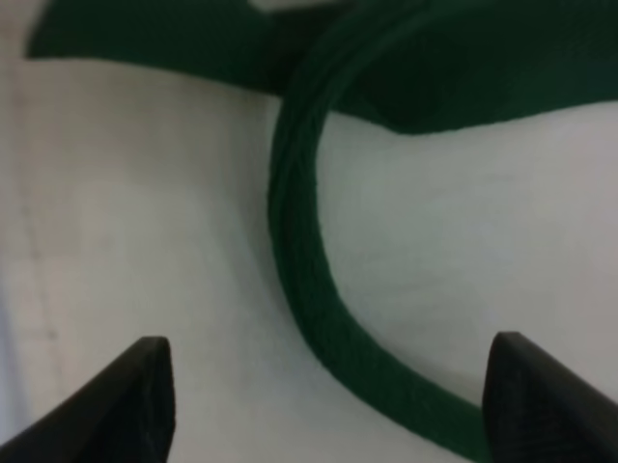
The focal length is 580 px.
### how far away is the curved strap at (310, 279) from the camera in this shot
~7.4 in

